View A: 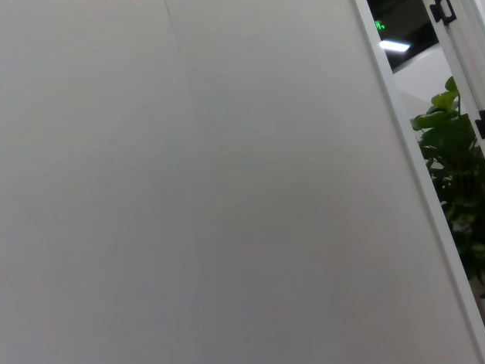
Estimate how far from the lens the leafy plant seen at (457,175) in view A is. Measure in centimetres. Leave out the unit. 172.0
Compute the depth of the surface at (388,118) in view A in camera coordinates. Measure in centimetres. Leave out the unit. 70.4
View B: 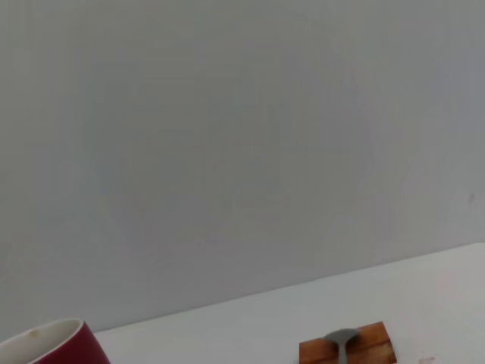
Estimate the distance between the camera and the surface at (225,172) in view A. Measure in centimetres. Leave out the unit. 48.8
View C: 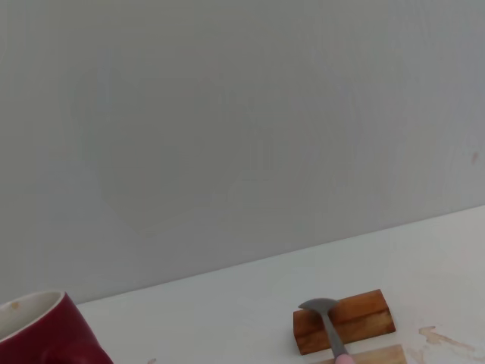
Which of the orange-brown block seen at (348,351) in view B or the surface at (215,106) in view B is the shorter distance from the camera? orange-brown block seen at (348,351) in view B
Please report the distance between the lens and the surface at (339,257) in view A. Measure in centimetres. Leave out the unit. 56.9
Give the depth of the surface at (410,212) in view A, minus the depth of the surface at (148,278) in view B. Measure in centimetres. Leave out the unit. 16.4
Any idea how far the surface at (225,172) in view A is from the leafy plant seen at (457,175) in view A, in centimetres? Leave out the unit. 147.1
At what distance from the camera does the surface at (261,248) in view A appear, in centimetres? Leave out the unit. 49.6
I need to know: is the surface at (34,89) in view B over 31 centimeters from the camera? Yes.
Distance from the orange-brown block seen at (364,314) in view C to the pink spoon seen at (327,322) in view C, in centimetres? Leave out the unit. 2.4
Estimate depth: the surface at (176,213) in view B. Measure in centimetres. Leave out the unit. 49.8
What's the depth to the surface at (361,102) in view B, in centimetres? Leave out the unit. 44.8
